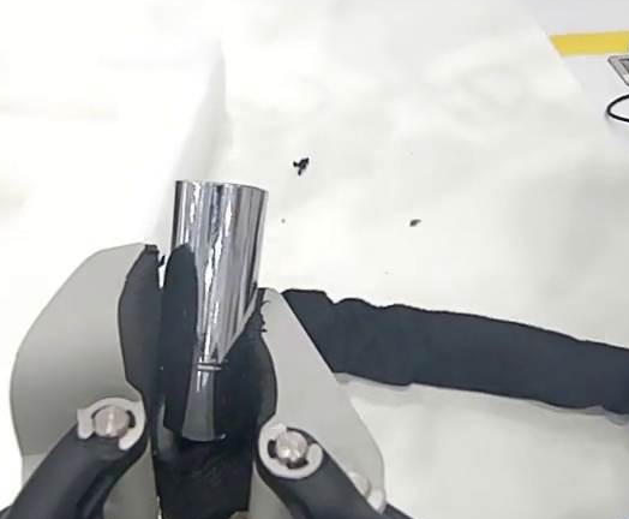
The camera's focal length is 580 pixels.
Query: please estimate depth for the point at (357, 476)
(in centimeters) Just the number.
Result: 8.6
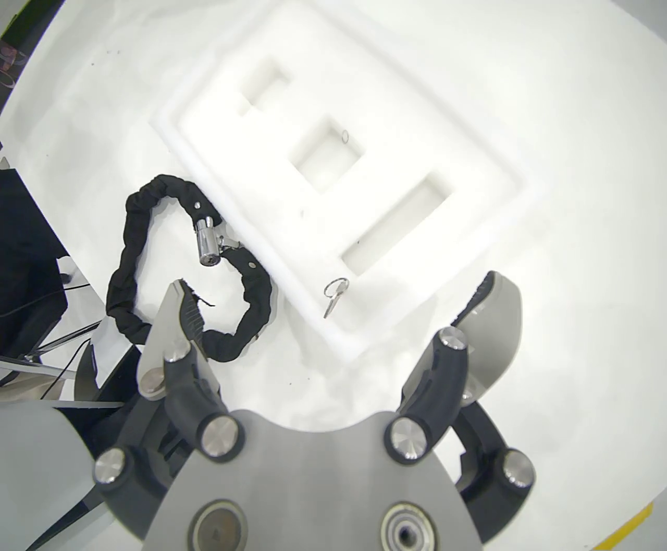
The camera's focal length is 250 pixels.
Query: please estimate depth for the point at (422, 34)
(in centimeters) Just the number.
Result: 22.1
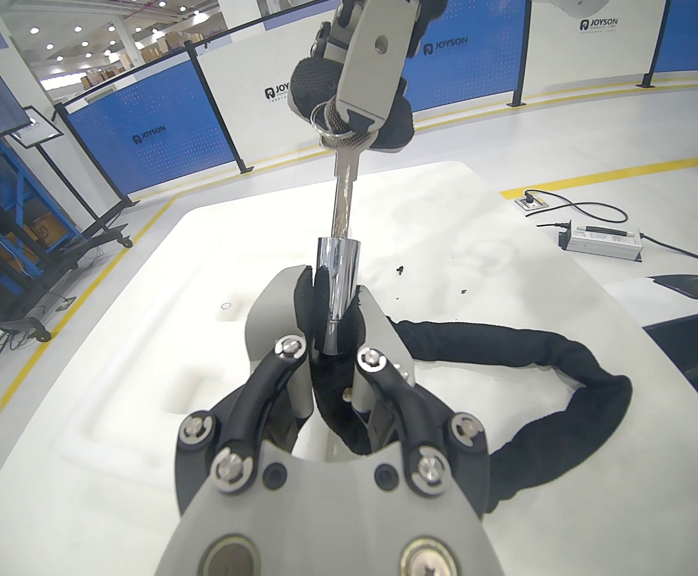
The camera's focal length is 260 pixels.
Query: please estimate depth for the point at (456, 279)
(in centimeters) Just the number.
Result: 28.4
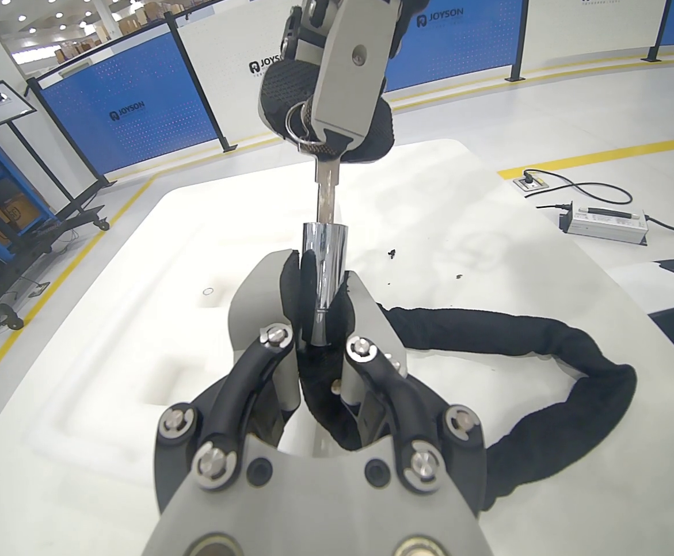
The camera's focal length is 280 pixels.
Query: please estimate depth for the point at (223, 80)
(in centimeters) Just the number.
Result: 236.4
